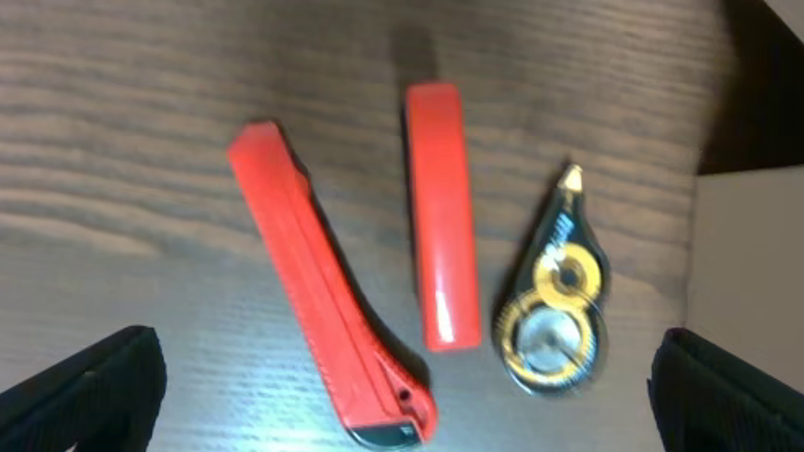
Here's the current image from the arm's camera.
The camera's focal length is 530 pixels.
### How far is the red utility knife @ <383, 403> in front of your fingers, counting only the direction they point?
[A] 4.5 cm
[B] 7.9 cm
[B] 7.9 cm

